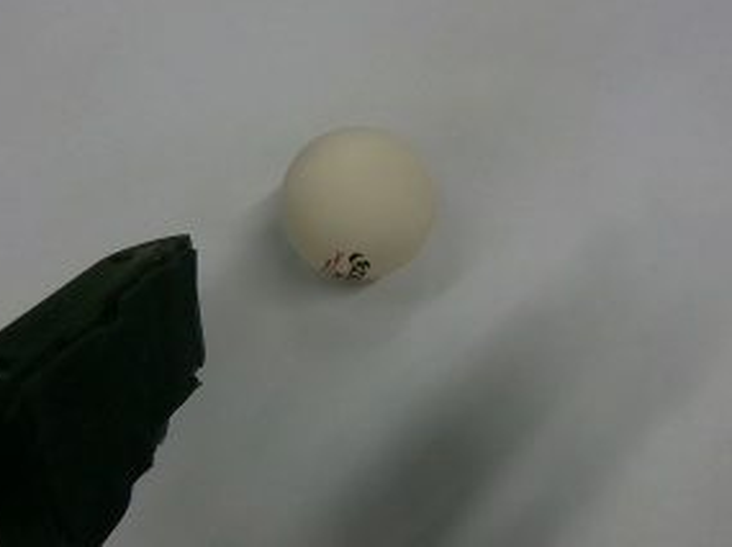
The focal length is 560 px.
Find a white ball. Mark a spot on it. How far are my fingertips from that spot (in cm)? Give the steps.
Where the fingertips would meet: pixel (468, 276), depth ≈ 11.4 cm
White ball: pixel (358, 183), depth ≈ 13.3 cm
Forward = object depth - fingertip depth = 13.3 - 11.4 = 1.9 cm
Right of the fingertips ≈ -2.5 cm
Down from the fingertips ≈ -2.1 cm
Total distance = sqrt(forward^2 + right^2 + down^2) = sqrt(1.9^2 + (-2.5)^2 + (-2.1)^2) = 3.8 cm
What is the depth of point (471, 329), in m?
0.155
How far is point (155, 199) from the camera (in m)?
0.169
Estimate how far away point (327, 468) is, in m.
0.139
